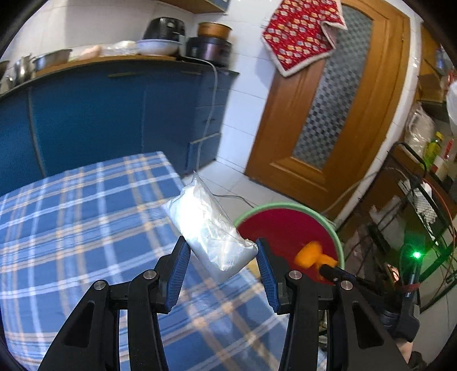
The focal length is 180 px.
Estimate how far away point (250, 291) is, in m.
0.20
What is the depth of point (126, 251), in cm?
20.1
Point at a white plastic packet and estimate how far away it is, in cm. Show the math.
Pixel: (196, 213)
Opposite edges: (179, 195), (241, 269)
Size in the image = sqrt((241 - 179)^2 + (269 - 195)^2) = 97 px
Real size ≈ 6.3 cm
Distance from the camera = focal length * real size / size in the image = 180 * 6.3 / 97 = 11.7 cm
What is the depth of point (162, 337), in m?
0.13
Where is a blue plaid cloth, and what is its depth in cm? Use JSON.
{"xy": [78, 227], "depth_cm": 20.2}
